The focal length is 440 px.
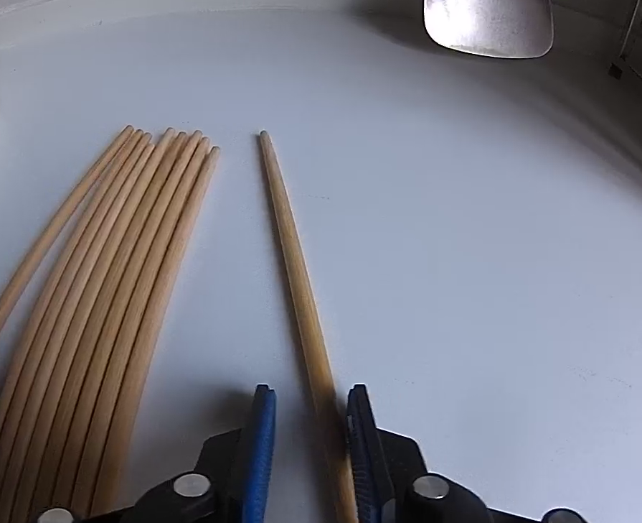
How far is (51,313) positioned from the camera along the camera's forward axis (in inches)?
5.47

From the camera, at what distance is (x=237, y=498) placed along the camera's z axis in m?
0.072

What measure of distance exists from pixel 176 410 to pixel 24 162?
0.595 ft

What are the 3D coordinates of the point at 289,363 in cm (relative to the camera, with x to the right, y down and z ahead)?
(-1.0, 3.2, 13.5)

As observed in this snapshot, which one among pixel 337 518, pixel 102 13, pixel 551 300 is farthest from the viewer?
pixel 102 13

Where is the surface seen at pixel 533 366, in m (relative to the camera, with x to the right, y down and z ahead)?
(0.073, 0.034, 0.135)

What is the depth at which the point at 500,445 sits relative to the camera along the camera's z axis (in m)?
0.118

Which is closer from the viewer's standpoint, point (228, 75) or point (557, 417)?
point (557, 417)

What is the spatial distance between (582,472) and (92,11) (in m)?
0.488

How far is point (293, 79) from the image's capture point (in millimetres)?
249

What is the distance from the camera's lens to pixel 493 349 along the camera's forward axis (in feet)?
0.456

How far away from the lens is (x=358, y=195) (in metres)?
0.184

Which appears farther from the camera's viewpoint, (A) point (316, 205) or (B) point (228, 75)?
(B) point (228, 75)

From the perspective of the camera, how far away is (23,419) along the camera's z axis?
4.48 inches

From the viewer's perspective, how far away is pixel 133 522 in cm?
6.1

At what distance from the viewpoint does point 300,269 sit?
0.155 metres

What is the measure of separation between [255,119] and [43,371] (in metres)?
0.157

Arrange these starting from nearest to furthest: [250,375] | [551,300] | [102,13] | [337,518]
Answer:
[337,518], [250,375], [551,300], [102,13]

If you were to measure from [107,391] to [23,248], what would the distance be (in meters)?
0.091

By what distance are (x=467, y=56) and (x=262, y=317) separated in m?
0.251

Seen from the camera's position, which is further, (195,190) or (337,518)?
(195,190)

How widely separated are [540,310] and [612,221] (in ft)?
0.262

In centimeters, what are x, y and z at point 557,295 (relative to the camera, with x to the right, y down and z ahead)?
(9.2, 1.2, 15.4)
